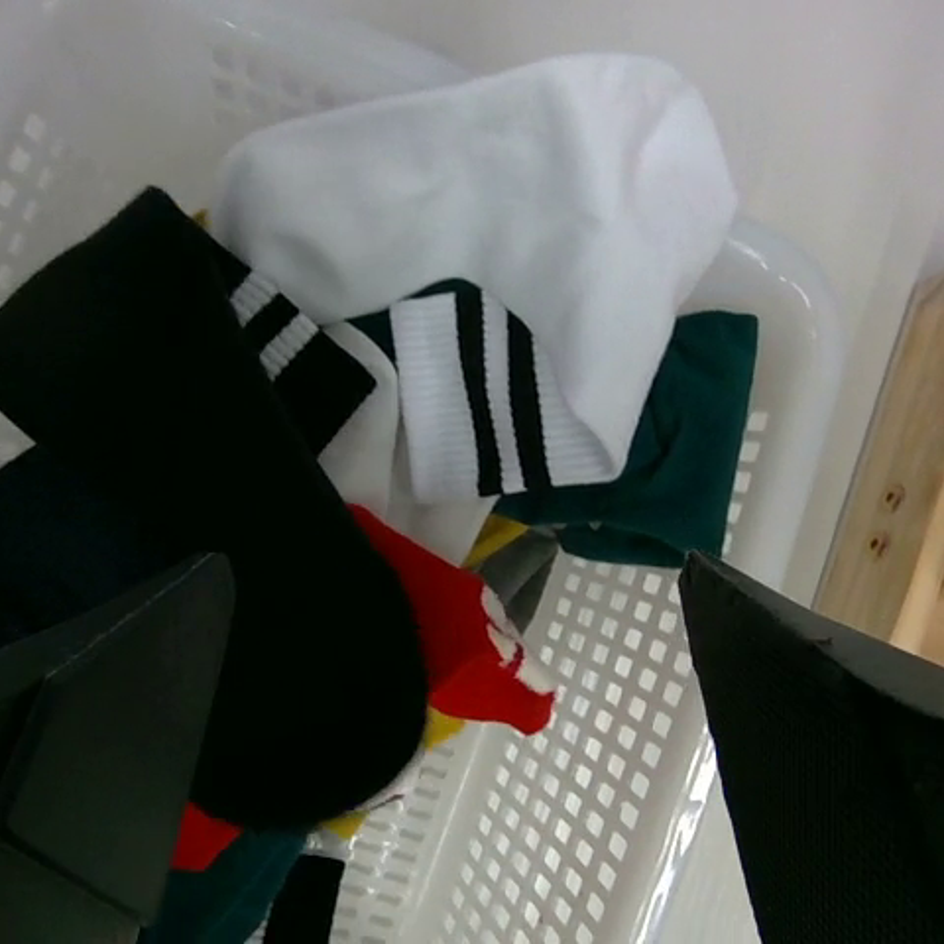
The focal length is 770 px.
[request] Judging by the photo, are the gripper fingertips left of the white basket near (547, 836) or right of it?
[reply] left
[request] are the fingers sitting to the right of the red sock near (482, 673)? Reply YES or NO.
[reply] NO
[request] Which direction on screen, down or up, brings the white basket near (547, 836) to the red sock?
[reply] up
